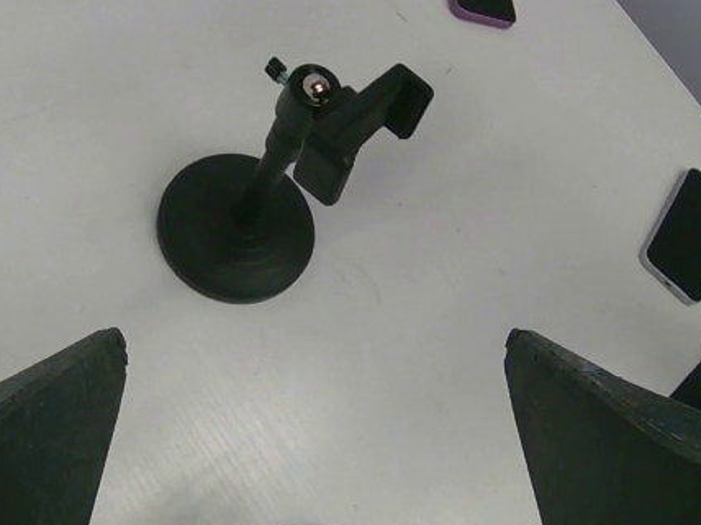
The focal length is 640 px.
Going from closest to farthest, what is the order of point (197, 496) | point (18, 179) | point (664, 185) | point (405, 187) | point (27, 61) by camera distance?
1. point (197, 496)
2. point (18, 179)
3. point (27, 61)
4. point (405, 187)
5. point (664, 185)

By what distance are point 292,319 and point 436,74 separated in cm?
28.1

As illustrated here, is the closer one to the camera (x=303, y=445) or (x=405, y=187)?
(x=303, y=445)

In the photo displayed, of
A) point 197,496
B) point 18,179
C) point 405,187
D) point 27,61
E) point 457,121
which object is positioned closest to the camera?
point 197,496

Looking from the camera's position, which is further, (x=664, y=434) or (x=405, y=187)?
(x=405, y=187)

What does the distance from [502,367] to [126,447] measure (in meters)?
0.281

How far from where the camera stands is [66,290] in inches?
15.64

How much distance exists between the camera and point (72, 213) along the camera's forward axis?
0.417m

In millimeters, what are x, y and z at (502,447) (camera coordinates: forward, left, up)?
(475, -111, -136)

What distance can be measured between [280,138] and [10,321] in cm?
20.2

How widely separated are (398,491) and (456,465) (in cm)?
4.9

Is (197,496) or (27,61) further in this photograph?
(27,61)

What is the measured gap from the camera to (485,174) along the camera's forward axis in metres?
0.568

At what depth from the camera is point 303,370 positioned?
0.438 m

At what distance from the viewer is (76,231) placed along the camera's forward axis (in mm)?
413

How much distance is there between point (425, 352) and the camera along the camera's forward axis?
480 mm

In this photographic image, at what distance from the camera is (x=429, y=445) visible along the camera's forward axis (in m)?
0.453

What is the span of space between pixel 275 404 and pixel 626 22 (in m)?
0.601

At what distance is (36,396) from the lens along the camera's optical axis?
0.331 feet

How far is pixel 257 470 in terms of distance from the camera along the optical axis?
40.3cm

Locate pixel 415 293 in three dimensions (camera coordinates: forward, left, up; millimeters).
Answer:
(495, -49, -24)

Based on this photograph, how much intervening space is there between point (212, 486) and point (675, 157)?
0.566m

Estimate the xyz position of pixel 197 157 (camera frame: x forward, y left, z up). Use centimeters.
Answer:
(46.7, 11.2, 7.7)
